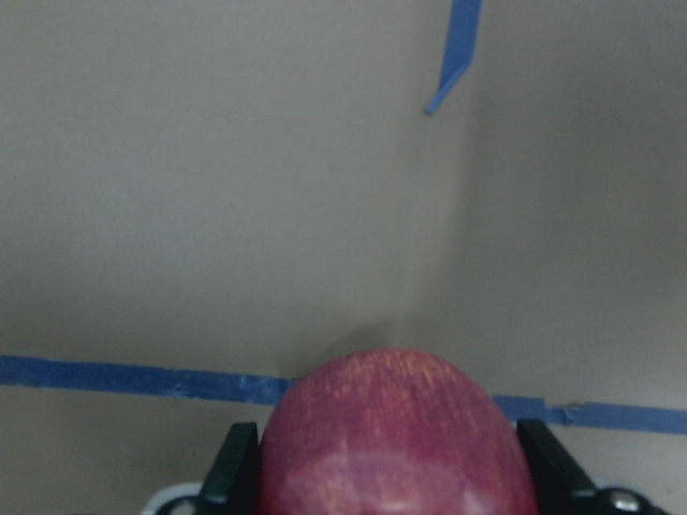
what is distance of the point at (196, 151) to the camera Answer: The camera is 15.7 centimeters from the point at (196, 151).
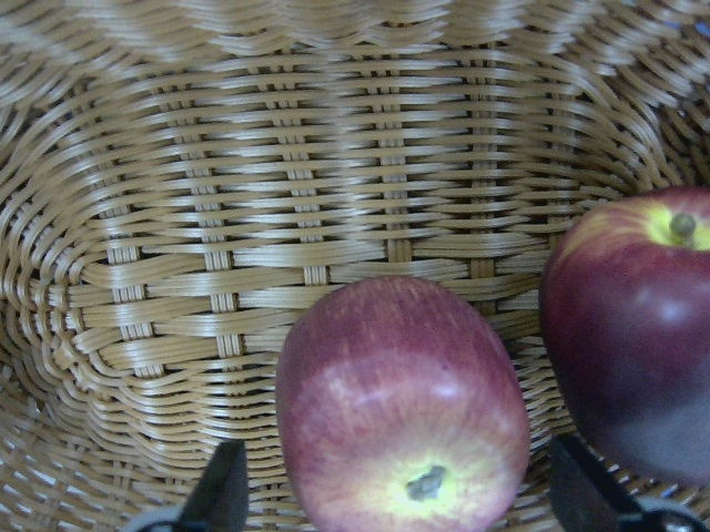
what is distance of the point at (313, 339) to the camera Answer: The camera is 14.9 centimeters from the point at (313, 339).
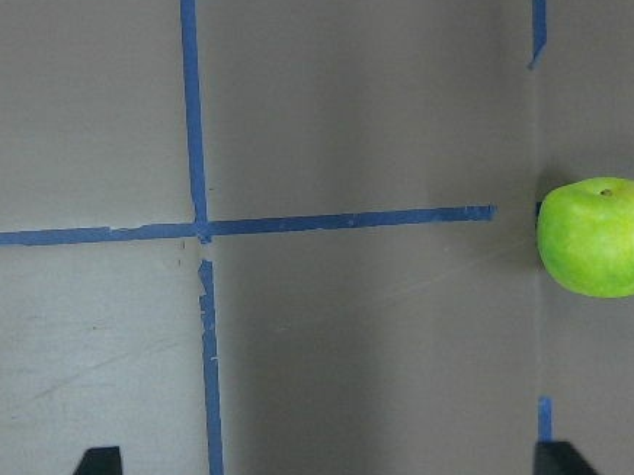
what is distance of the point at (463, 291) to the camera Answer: The camera is 48.7 centimeters from the point at (463, 291).
